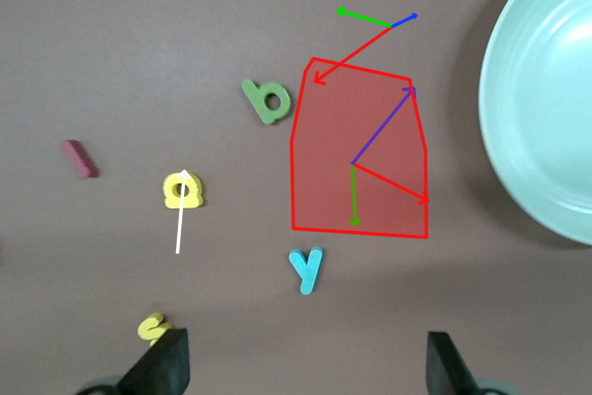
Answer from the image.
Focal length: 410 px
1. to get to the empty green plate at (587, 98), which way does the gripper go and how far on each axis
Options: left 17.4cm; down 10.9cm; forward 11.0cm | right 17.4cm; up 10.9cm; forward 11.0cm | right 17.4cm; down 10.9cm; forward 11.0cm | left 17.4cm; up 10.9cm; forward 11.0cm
right 17.4cm; up 10.9cm; forward 11.0cm
